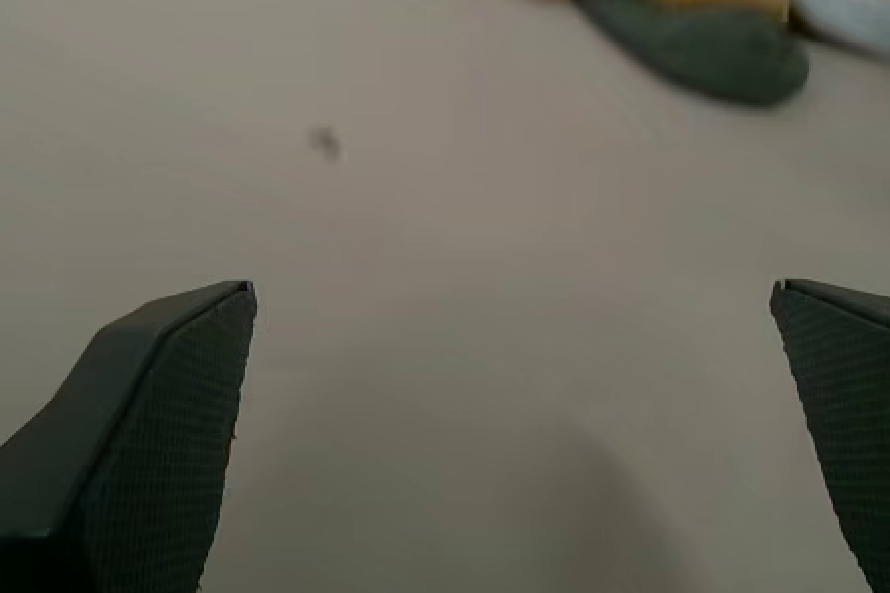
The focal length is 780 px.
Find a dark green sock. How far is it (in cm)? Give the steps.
Location: (730, 54)
Edges: (598, 27), (808, 69)
Apparent span = sqrt((808 - 598)^2 + (69 - 27)^2) = 214 px
Actual span: about 6.7 cm
Distance = focal length * actual span / apparent span = 780 * 6.7 / 214 = 24.4 cm
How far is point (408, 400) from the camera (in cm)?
11.3
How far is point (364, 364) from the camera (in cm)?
11.5
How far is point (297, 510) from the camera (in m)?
0.093
